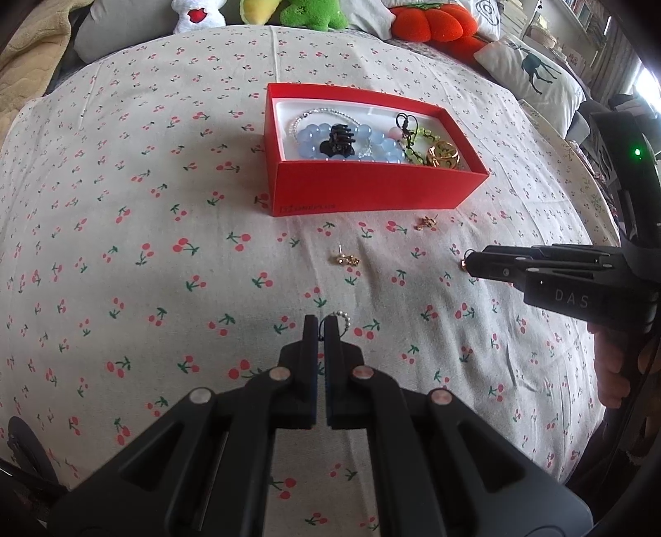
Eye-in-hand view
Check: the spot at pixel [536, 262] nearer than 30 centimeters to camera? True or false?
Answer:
True.
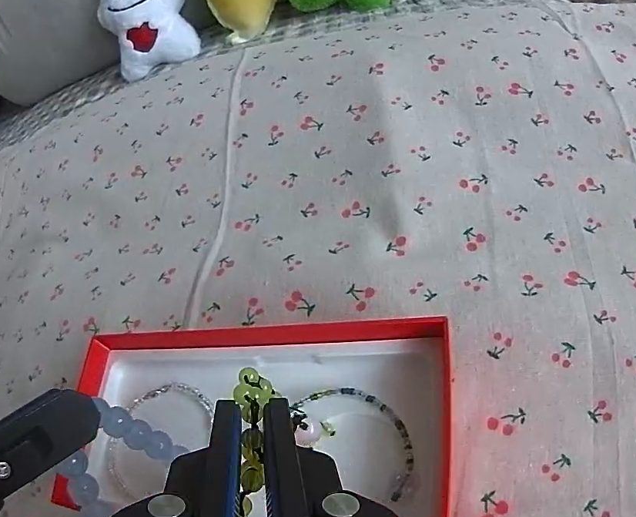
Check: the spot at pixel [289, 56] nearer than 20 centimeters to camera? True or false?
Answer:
False.
